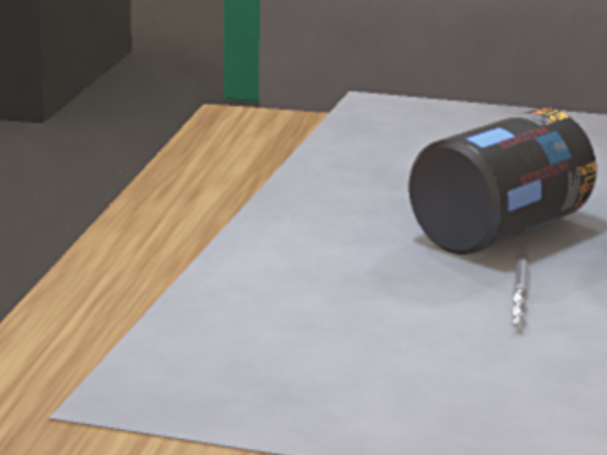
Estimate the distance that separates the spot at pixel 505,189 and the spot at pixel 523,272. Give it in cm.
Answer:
5.2
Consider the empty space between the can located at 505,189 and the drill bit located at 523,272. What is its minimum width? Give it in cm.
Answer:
1.9
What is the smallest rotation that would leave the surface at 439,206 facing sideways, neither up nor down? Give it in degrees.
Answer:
0
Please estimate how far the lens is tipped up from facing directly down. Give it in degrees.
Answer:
69
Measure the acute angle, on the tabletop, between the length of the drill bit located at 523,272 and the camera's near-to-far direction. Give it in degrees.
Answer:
8
